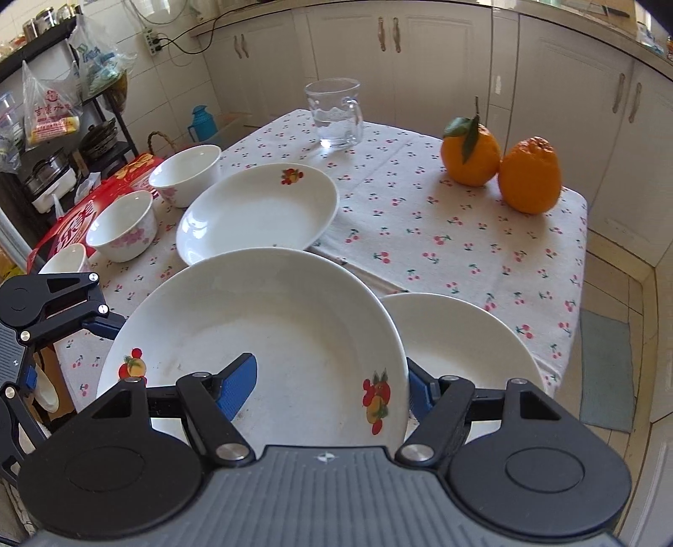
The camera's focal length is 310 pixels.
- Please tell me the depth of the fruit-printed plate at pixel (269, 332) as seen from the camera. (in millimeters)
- 169 millimetres
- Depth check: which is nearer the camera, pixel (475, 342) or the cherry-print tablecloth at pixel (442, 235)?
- pixel (475, 342)
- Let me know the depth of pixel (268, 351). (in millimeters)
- 163 millimetres
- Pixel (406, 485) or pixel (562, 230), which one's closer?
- pixel (406, 485)
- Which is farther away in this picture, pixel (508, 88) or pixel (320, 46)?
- pixel (320, 46)
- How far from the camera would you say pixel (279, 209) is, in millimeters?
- 364 millimetres
